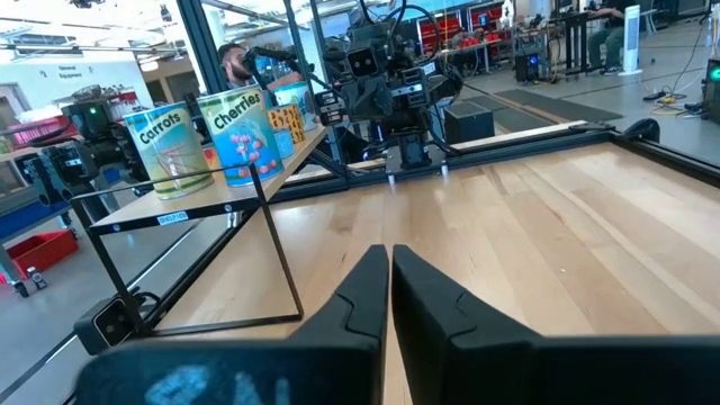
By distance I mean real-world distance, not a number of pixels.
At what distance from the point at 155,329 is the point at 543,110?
475.3cm

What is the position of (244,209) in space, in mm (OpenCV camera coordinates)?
(-112, 9, 357)

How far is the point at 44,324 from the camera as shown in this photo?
234.4cm

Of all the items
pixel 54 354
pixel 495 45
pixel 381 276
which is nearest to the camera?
pixel 381 276

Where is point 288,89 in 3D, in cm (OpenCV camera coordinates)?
(-12.3, -19.7, 64.3)

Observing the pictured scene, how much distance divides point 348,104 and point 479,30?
17.296 ft

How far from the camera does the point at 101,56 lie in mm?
4013

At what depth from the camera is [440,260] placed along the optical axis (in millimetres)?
445

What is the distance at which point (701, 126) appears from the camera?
2834 mm

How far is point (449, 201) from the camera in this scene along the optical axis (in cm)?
59.9

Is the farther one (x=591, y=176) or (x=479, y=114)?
(x=479, y=114)

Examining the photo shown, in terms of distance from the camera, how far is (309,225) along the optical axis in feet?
2.112

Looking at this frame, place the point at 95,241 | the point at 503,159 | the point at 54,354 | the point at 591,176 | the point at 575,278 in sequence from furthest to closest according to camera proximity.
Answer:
1. the point at 54,354
2. the point at 503,159
3. the point at 591,176
4. the point at 95,241
5. the point at 575,278

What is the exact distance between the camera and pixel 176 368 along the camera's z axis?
3.4 centimetres

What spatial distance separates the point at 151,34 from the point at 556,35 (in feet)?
17.622

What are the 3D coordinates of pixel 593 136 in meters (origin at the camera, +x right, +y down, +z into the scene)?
(0.451, -0.124, 0.694)

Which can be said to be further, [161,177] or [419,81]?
[419,81]

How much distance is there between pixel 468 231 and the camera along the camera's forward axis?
1.625 feet

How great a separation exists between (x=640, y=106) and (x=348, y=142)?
3218 mm

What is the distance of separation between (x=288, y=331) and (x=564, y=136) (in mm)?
652

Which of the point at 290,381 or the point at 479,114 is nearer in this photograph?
the point at 290,381

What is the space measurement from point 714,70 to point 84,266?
216.77 inches

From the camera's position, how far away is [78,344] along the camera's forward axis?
6.657ft
